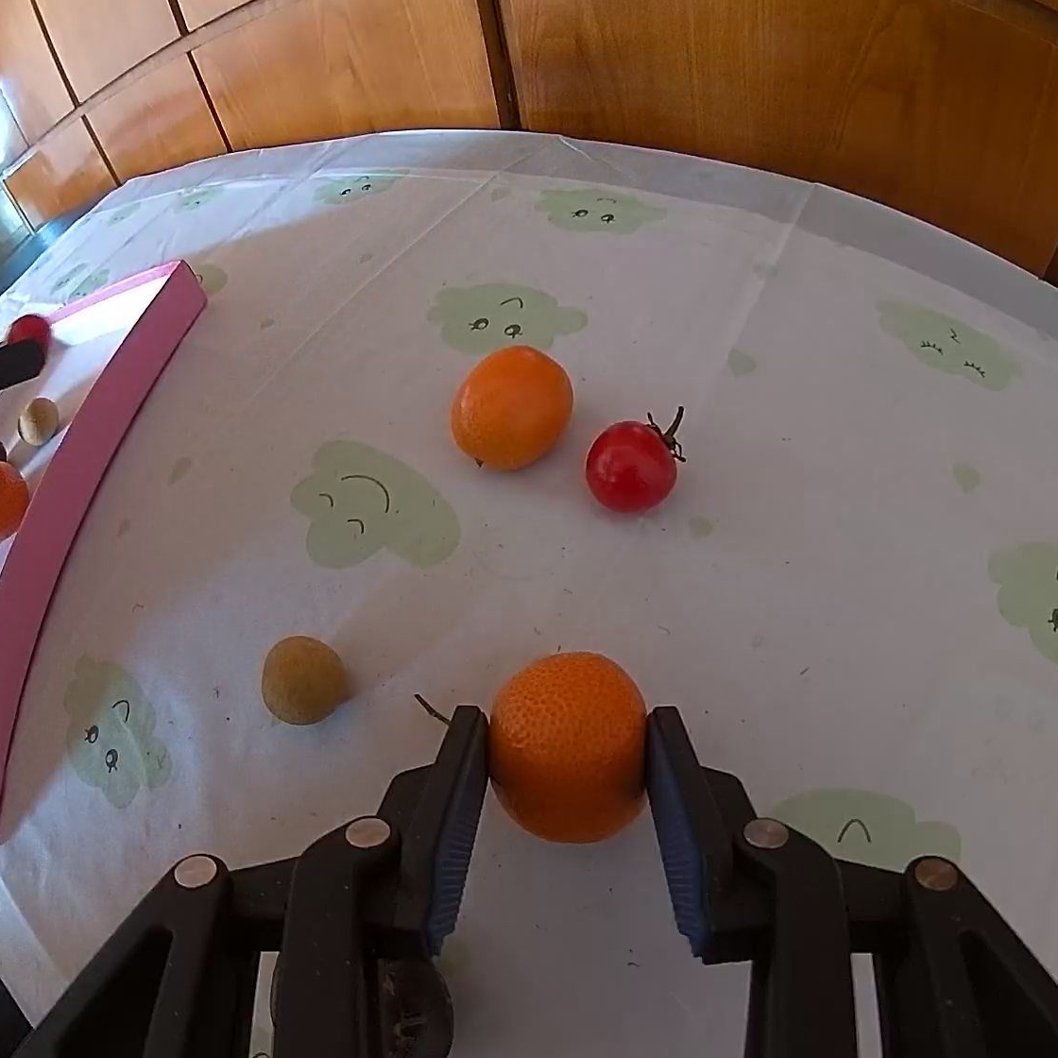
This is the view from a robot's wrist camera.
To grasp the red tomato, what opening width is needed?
Approx. 2.9 cm
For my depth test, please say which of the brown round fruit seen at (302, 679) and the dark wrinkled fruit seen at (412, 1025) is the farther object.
The brown round fruit
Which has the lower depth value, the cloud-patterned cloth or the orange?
The orange
